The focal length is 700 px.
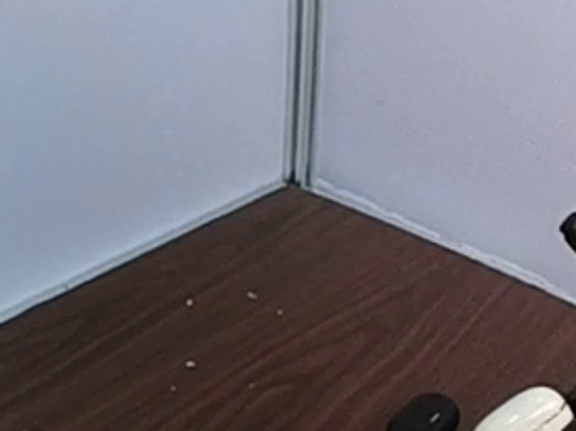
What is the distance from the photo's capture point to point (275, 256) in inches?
28.02

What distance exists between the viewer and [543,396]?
0.322 meters

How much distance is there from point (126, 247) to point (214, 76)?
20.9 centimetres

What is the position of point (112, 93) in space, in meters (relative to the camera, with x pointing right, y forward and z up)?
(-0.163, 0.647, 0.118)

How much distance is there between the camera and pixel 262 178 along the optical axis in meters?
0.873

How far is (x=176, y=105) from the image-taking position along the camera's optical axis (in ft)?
2.370

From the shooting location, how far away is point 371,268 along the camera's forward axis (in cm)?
70.1

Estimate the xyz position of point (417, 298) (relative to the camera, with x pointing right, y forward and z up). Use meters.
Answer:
(0.124, 0.660, -0.076)

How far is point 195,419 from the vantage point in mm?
496

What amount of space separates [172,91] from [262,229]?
0.176 m

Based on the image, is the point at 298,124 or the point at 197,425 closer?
the point at 197,425

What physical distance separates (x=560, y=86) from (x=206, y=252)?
399mm

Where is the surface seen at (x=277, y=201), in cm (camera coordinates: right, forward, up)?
(-1.2, 82.5, 1.6)

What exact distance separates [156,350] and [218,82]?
324 millimetres

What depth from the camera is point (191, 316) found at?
61.2 cm

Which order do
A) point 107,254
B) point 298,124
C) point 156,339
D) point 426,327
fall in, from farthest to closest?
1. point 298,124
2. point 107,254
3. point 426,327
4. point 156,339

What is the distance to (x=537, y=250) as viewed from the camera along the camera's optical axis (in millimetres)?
747

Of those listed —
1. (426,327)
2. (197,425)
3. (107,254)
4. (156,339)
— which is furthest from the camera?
(107,254)

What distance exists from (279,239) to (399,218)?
0.172 meters

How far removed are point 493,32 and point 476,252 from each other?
24.3 cm

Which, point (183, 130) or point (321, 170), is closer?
point (183, 130)

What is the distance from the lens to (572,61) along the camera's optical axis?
2.159ft

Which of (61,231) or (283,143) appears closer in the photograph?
(61,231)
